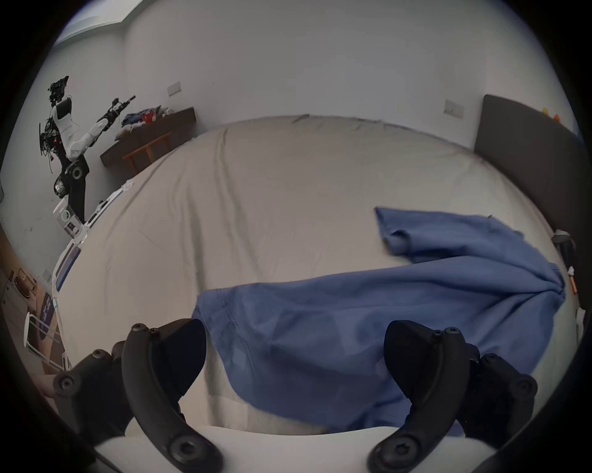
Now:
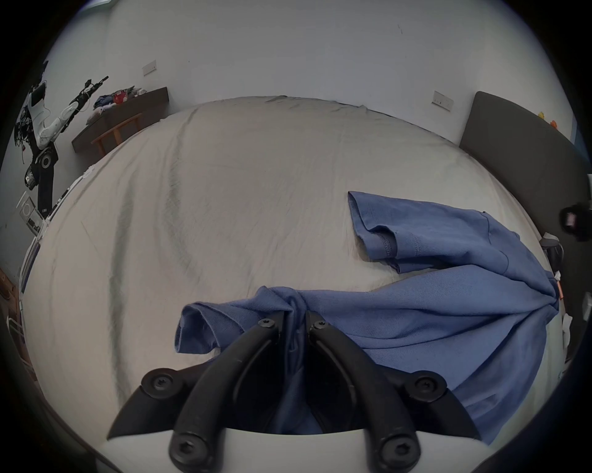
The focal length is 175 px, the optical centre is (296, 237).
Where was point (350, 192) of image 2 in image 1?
[376, 208]
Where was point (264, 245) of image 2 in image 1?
[321, 246]
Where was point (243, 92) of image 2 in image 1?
[268, 112]
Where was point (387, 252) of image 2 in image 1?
[404, 248]
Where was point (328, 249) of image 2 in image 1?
[364, 248]
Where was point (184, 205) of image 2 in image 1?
[251, 218]
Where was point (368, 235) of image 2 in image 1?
[391, 237]
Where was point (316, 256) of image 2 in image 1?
[357, 252]
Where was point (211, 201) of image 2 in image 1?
[273, 216]
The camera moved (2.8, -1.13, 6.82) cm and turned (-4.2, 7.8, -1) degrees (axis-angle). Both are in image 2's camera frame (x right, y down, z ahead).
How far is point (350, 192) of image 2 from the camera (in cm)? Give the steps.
Same point in image 1: (376, 208)
Lens distortion: too large to triangulate
Depth: about 19.7 cm
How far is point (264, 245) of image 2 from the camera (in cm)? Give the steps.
Same point in image 1: (321, 246)
Lens distortion: small
With the camera's turn undone = (321, 246) rotated by (4.2, -7.8, 1) degrees = (297, 233)
Disparity in x = 297 - 264 = 33 px
Pixels from centre = 297 - 296 = 1 px
Depth = (focal length * move right - pixels from centre * move ahead) / disparity = (175 * 2.8 - 1 * 6.82) / 33 = (490 - 6.82) / 33 = 483.18 / 33 = 14.6 cm
